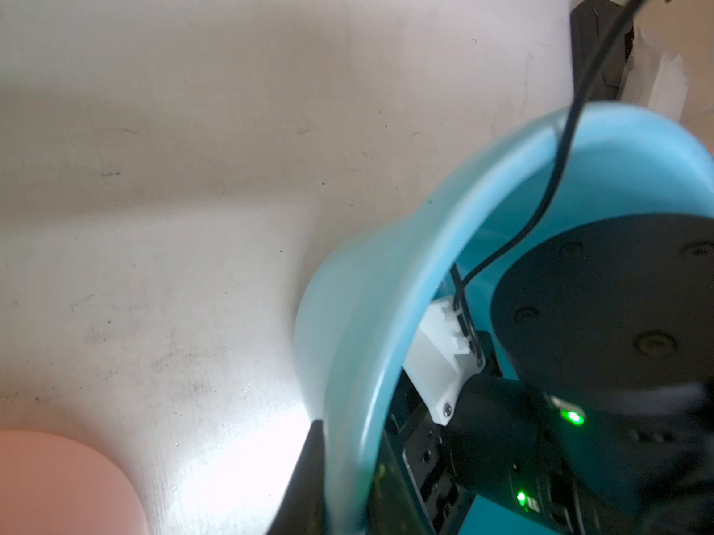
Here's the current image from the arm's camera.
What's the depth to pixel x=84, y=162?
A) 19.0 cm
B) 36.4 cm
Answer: A
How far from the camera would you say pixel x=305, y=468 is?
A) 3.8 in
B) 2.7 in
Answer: B
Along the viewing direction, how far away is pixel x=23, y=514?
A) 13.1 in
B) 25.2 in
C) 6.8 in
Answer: C
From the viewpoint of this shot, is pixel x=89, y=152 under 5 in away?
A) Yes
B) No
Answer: B
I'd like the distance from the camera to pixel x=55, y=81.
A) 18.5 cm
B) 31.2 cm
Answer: A
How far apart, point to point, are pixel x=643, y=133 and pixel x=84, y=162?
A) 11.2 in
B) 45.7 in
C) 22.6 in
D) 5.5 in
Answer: A
